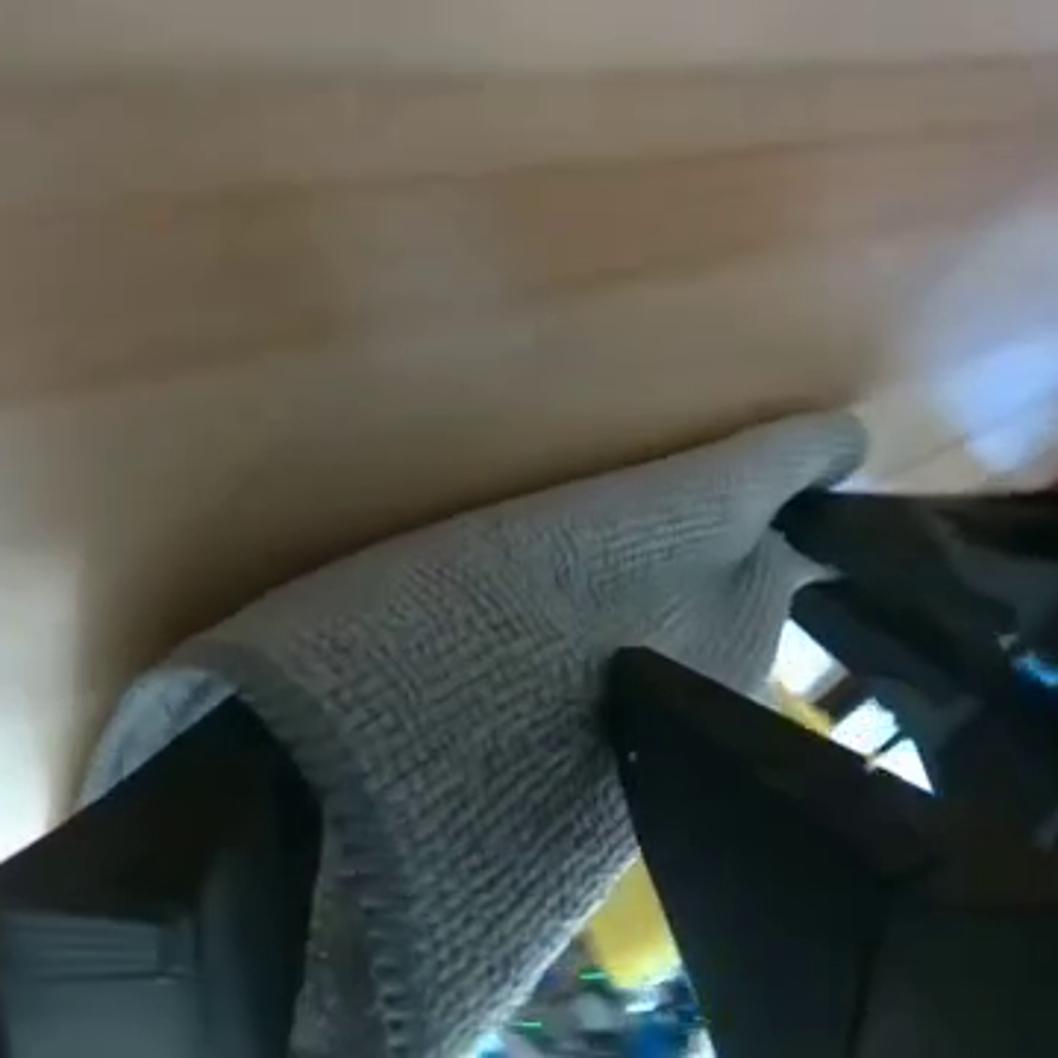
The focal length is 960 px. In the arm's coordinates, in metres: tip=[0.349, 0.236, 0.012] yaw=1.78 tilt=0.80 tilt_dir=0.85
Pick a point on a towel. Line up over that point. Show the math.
Towel: at (451, 739)
Going straight down, the gripper lands at: (497, 693)
Error right in the image ≈ -0.011 m
Error up in the image ≈ 0.015 m, ignoring height (the point only appears below the landing spot because of the viewpoint)
Image right, in the arm's axes = (cos(yaw), sin(yaw)) = (cos(1.78), sin(1.78)) = (-0.208, 0.978)
Image up, in the arm's axes = (-sin(yaw), cos(yaw)) = (-0.978, -0.208)
Move = error right × image right + error up × image up = -0.011 × (-0.208, 0.978) + 0.015 × (-0.978, -0.208) = (-0.012, -0.014) m
Target = tip + move = (0.349, 0.236) + (-0.012, -0.014) = (0.337, 0.222) m
Length of the move = √((-0.012)² + (-0.014)²) = 0.018 m
Lined up before the move (within 0.02 m)? 0.018 < 0.02, so yes
